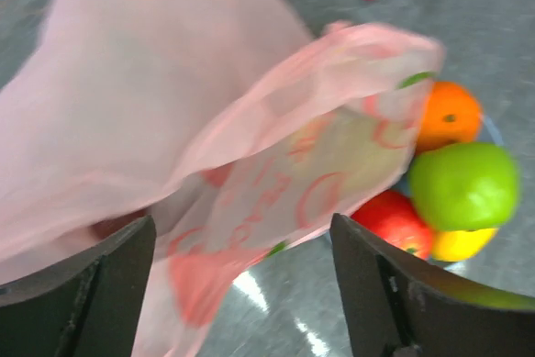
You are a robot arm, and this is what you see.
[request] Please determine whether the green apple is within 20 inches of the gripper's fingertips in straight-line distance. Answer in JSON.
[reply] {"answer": true}
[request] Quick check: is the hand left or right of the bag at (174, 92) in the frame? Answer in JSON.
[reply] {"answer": "right"}
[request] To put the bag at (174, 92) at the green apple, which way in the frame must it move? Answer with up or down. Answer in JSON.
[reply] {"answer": "down"}
